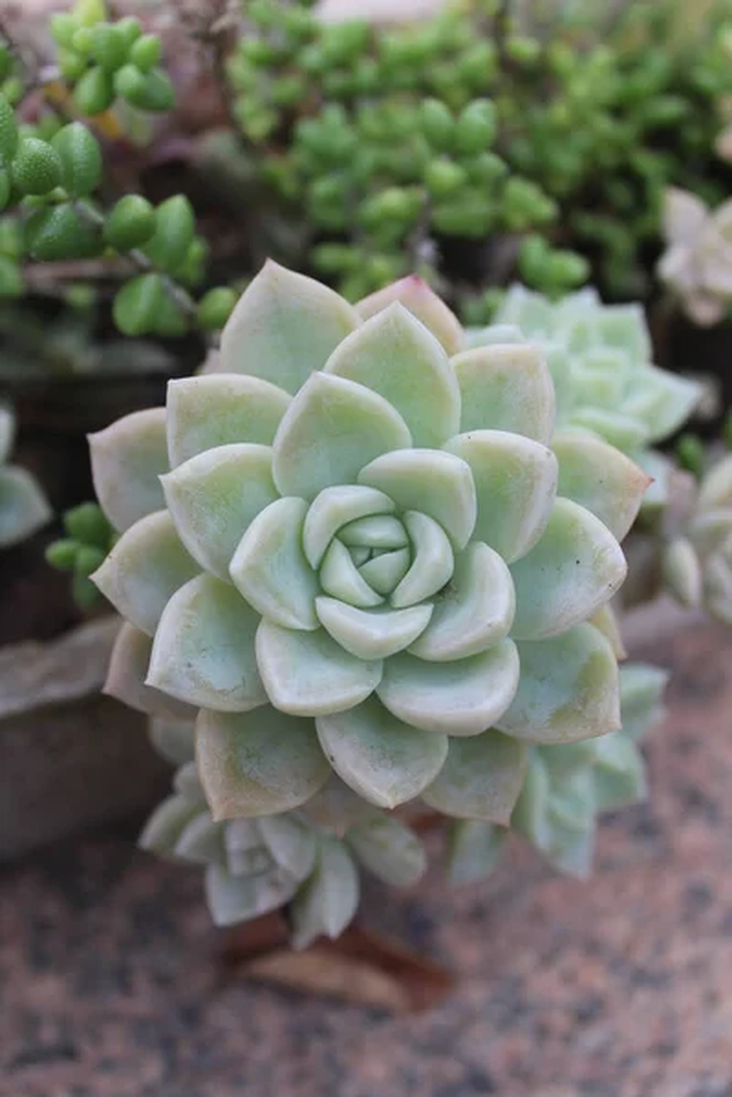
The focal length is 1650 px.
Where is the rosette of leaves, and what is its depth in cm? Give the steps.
Pixel: (361, 554)
Opposite edges: (174, 384), (570, 741)
Span in pixels = sqrt((570 - 174)**2 + (741 - 384)**2) = 533 px
True span ~ 9.5 cm
Depth = focal length * true span / span in pixels = 1650 * 9.5 / 533 = 29.4 cm
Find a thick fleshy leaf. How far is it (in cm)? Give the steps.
Pixel: (207, 649)
Opposite edges: (191, 580), (222, 712)
Span in pixels = sqrt((222 - 191)**2 + (712 - 580)**2) = 136 px
True span ~ 2.4 cm
Depth = focal length * true span / span in pixels = 1650 * 2.4 / 136 = 29.1 cm
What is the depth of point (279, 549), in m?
0.292
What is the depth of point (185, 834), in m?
0.351
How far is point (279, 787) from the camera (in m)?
0.302
